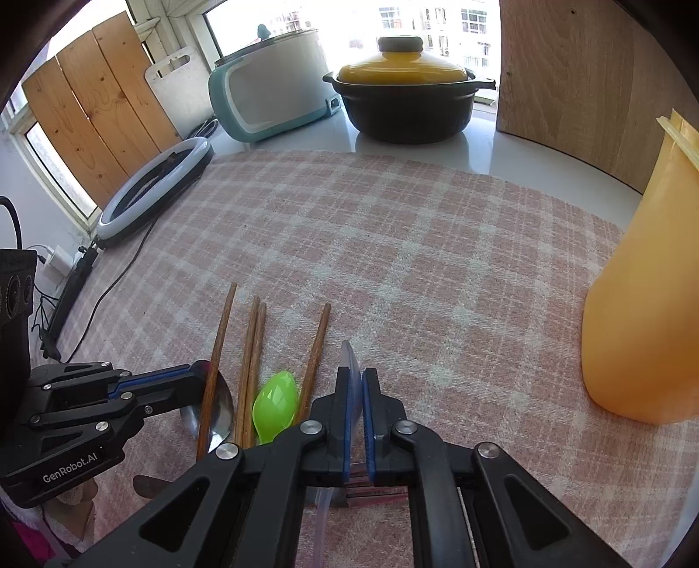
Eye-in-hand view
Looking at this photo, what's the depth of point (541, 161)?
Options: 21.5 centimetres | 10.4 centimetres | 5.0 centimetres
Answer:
21.5 centimetres
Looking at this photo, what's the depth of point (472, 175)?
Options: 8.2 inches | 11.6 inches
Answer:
8.2 inches
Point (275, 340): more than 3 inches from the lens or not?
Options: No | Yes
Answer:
Yes
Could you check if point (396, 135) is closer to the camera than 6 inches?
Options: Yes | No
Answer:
No
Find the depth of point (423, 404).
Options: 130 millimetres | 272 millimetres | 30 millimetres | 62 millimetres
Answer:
130 millimetres
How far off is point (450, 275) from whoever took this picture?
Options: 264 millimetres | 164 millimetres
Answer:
164 millimetres
